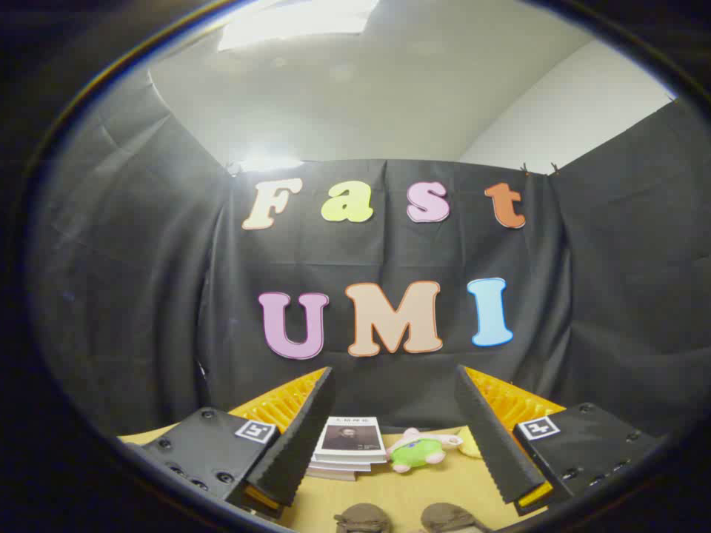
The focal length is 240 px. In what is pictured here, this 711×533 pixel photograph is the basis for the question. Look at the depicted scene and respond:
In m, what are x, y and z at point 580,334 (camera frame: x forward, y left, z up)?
(0.654, -0.929, -0.332)

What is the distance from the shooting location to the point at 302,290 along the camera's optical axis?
97.1cm

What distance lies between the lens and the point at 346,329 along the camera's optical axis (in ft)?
2.929

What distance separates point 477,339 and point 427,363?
8.70 inches

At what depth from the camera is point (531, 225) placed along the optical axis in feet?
3.047

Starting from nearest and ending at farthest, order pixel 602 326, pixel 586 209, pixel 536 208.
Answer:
pixel 602 326 < pixel 586 209 < pixel 536 208

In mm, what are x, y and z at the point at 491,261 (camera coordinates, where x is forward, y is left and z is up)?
(913, -570, 28)

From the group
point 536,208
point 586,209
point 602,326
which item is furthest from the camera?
point 536,208

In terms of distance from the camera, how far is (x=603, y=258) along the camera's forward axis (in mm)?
584

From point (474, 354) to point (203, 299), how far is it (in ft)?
3.918

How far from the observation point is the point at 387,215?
105.6cm

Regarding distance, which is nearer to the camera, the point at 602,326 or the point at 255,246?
the point at 602,326

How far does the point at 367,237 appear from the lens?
1.023 m

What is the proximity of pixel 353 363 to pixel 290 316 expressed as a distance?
12.90 inches

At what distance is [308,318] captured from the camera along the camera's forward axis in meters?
0.924

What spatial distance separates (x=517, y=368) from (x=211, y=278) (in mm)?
1380

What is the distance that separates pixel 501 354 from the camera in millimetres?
754

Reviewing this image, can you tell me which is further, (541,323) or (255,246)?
(255,246)

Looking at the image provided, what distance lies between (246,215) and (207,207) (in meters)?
0.228

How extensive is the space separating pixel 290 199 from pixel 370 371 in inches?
38.32

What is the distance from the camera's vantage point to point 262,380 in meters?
0.847

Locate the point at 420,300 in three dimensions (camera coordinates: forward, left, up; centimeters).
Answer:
(88.9, -24.3, -15.0)
